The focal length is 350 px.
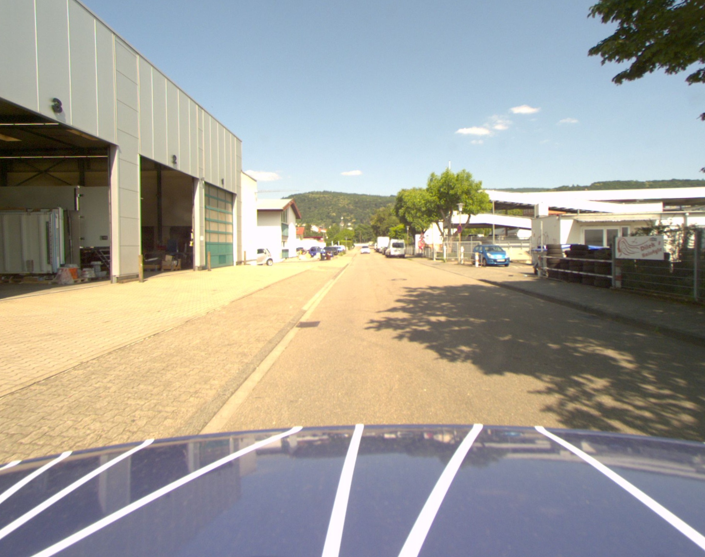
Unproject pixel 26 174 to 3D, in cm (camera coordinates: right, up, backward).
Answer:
(-2256, 727, -2432)

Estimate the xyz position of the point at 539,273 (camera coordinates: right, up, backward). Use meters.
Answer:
(7.88, 0.23, -14.50)

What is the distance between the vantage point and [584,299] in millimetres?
9436

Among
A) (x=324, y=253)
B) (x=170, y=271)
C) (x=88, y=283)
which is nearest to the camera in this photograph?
(x=88, y=283)

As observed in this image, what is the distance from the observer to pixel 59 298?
32.3 feet

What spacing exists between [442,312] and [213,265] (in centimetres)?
1548

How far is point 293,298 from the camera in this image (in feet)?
37.1

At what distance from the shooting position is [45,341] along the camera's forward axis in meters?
5.96

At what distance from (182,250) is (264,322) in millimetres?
19015

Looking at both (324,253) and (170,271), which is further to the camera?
(324,253)

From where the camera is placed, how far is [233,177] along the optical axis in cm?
2216

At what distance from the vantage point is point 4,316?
762cm

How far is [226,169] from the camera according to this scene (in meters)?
21.0

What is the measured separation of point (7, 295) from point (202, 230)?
8.55 m

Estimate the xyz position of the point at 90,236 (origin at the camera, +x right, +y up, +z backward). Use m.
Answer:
(-10.53, 1.73, -14.29)

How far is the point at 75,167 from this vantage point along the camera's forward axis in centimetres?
2423

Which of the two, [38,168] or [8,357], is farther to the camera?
[38,168]

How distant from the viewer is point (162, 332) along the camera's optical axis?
6.83 m

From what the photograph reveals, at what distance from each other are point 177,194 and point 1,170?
12235mm

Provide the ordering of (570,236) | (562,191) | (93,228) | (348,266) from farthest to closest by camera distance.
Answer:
(562,191)
(348,266)
(570,236)
(93,228)

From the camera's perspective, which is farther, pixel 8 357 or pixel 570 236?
pixel 570 236

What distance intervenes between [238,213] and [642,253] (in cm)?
2114

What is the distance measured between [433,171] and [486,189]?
353 inches
